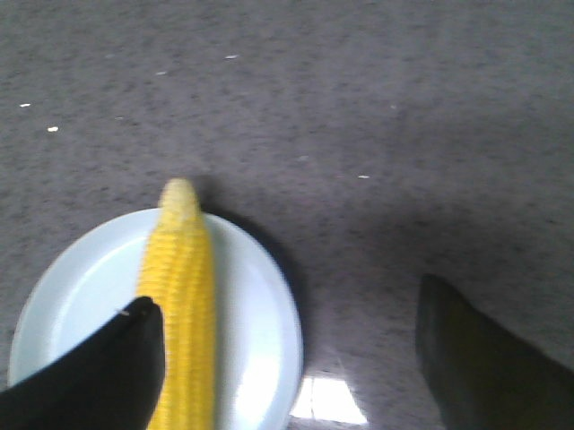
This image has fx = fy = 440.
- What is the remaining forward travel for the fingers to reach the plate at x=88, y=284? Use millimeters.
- About 163 millimeters
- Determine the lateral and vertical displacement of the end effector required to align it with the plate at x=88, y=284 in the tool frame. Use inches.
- 5.4 inches to the left / 3.3 inches down
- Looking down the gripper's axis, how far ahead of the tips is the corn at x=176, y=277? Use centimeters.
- About 11.5 centimeters
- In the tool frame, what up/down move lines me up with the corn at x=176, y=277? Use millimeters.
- 52 millimeters down
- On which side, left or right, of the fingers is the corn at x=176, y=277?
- Left
